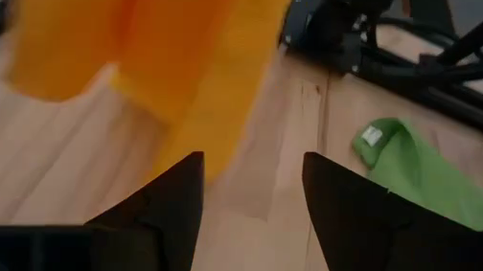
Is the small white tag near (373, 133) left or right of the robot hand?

right

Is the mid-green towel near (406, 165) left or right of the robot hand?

right

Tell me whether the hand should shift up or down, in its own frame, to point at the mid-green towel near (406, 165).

down

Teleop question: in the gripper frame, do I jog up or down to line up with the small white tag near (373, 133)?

down

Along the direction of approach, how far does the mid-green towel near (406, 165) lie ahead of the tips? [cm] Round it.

23

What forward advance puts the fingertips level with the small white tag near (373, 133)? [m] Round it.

0.27

